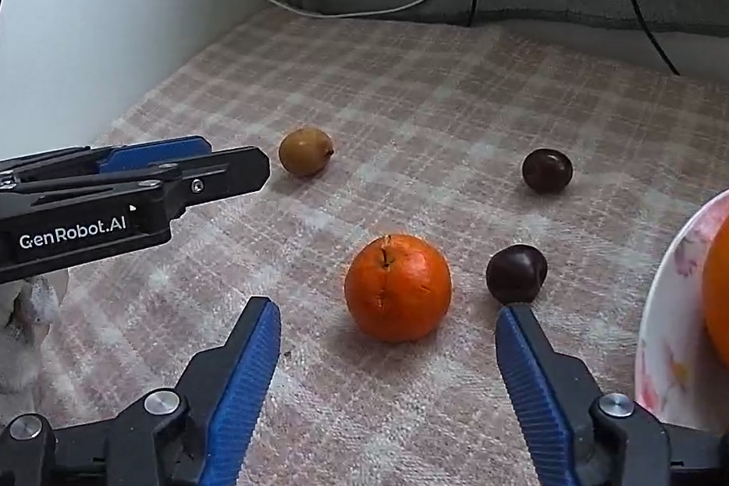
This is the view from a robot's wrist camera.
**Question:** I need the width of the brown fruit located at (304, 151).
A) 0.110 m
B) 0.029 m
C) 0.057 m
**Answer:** B)

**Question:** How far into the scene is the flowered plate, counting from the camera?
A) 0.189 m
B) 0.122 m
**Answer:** B)

